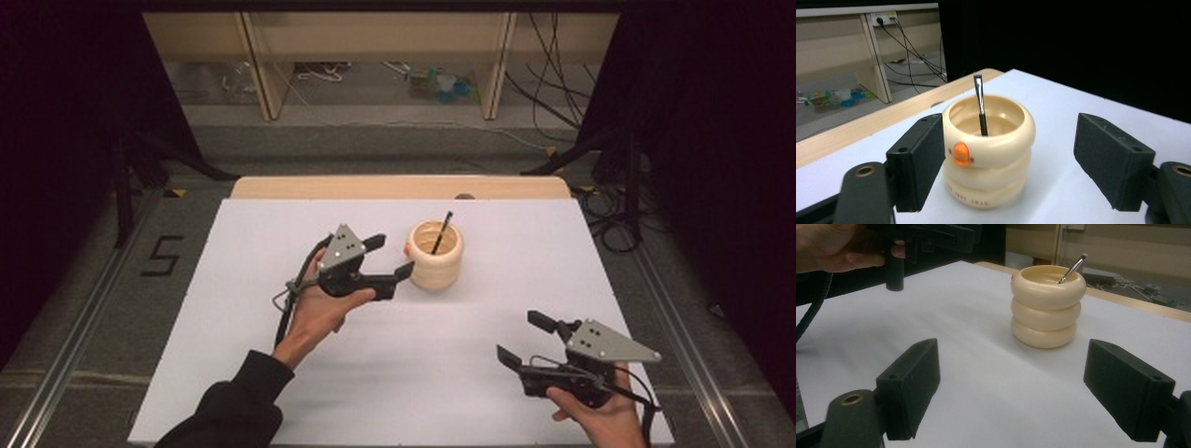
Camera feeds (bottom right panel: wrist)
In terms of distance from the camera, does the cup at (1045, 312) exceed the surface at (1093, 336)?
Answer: no
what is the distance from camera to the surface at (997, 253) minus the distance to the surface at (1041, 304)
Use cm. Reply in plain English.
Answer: The surface at (997, 253) is farther by 113.1 centimeters.
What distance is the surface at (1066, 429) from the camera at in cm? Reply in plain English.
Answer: Roughly 20.2 centimeters.
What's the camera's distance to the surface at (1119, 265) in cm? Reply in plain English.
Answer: 153.0 centimeters or so.
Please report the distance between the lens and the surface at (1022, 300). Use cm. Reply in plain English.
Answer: 27.2 centimeters from the camera.
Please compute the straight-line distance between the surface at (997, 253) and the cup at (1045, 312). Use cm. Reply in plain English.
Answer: It's about 124.4 centimeters.
